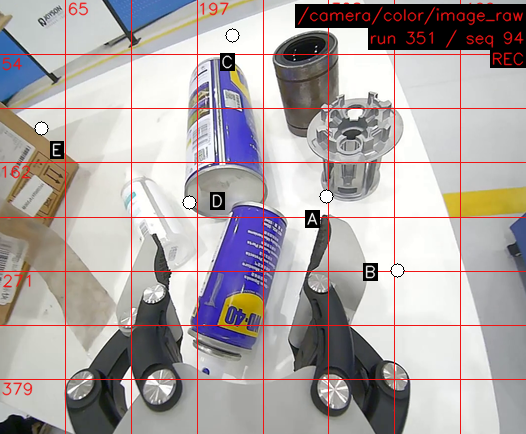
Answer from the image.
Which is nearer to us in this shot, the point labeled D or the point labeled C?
The point labeled D is closest.
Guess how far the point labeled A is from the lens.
Roughly 20.6 centimeters.
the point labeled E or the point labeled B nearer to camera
Should be the point labeled B.
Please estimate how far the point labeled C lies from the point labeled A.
36.6 centimeters
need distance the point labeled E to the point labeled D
It comes to 51.6 centimeters.
